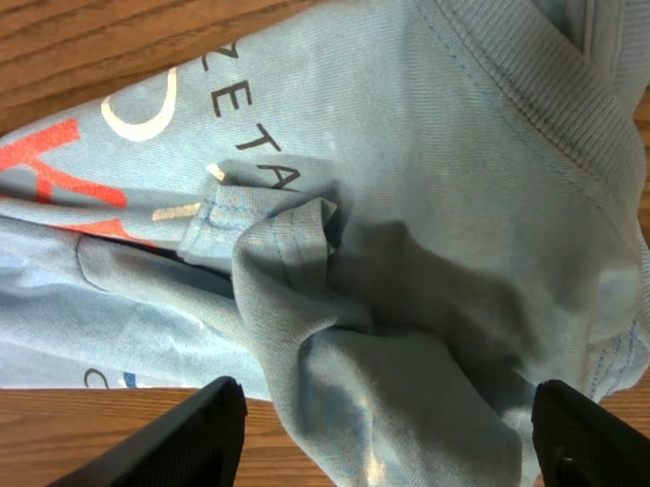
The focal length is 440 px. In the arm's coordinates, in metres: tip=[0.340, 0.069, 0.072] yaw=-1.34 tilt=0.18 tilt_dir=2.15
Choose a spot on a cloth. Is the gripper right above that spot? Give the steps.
Cloth: at (324, 221)
Going straight down, the gripper lands at: (417, 266)
Error right in the image ≈ -0.029 m
Error up in the image ≈ 0.016 m
Image right, in the arm's axes = (cos(yaw), sin(yaw)) = (cos(-1.34), sin(-1.34)) = (0.229, -0.973)
Image up, in the arm's axes = (-sin(yaw), cos(yaw)) = (0.973, 0.229)
Move = error right × image right + error up × image up = -0.029 × (0.229, -0.973) + 0.016 × (0.973, 0.229) = (0.009, 0.032) m
New position = tip + move = (0.340, 0.069) + (0.009, 0.032) = (0.349, 0.101) m
Length of the move = √(0.009² + 0.032²) = 0.033 m
Lined up (within 0.02 m)? 0.033 ≥ 0.02, so no
